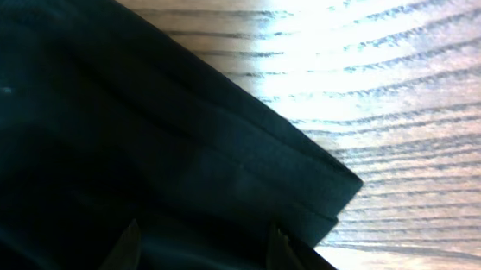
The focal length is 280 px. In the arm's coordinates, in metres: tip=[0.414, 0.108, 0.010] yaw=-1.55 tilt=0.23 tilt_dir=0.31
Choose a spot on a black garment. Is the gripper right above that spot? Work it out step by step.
Black garment: pixel (96, 135)
Where the gripper would land: (205, 215)
Offset right in the picture ≈ -0.040 m
Offset up in the picture ≈ 0.031 m
Picture right, in the arm's axes = (cos(yaw), sin(yaw)) = (cos(-1.55), sin(-1.55)) = (0.021, -1.000)
Picture up, in the arm's axes = (-sin(yaw), cos(yaw)) = (1.000, 0.021)
Move = offset right × picture right + offset up × picture up = -0.040 × (0.021, -1.000) + 0.031 × (1.000, 0.021) = (0.030, 0.041) m
Target = tip + move = (0.414, 0.108) + (0.030, 0.041) = (0.444, 0.149) m
Length of the move = √(0.030² + 0.041²) = 0.051 m
Lined up (within 0.02 m)? 0.051 ≥ 0.02, so no
